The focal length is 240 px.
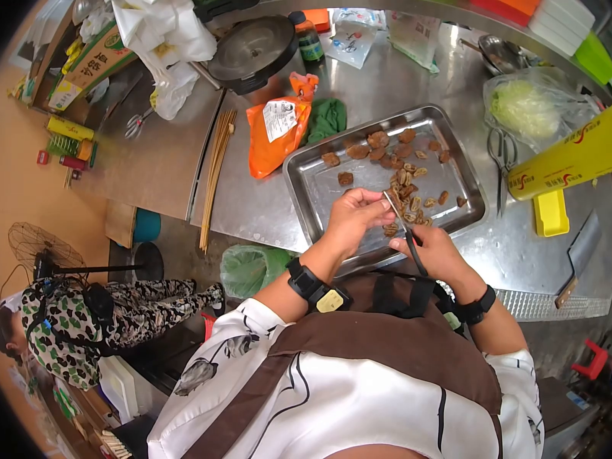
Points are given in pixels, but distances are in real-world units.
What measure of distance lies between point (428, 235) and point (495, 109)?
0.39 m

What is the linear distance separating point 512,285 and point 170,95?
3.694 feet

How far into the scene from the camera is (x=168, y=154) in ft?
2.21

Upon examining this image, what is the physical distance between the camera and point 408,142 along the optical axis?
46.2cm

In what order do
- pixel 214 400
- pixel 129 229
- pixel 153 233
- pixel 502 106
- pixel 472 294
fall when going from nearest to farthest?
1. pixel 214 400
2. pixel 472 294
3. pixel 502 106
4. pixel 129 229
5. pixel 153 233

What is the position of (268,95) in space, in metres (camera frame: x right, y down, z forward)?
(-0.099, -0.335, 0.518)

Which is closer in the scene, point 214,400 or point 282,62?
point 214,400

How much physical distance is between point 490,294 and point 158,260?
2.00 m

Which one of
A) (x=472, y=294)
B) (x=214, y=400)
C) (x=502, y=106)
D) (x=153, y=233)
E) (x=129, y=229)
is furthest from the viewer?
(x=153, y=233)

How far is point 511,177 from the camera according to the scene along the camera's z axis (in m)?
0.38

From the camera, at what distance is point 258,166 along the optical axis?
0.55 metres

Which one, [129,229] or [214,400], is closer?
[214,400]

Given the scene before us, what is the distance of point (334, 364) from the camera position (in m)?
0.16

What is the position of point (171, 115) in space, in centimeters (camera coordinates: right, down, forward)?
(-46.7, -38.5, 64.3)

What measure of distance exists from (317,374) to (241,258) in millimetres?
1090

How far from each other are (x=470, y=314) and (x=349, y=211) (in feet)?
0.82

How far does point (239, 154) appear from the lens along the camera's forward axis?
58.7cm

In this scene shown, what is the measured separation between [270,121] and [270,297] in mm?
367

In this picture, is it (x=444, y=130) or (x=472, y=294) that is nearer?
(x=472, y=294)

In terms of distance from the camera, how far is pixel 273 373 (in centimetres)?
17.6

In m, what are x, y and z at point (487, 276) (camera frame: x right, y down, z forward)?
(0.410, 0.112, 0.411)

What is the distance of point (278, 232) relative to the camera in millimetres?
548

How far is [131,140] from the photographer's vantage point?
0.75 metres
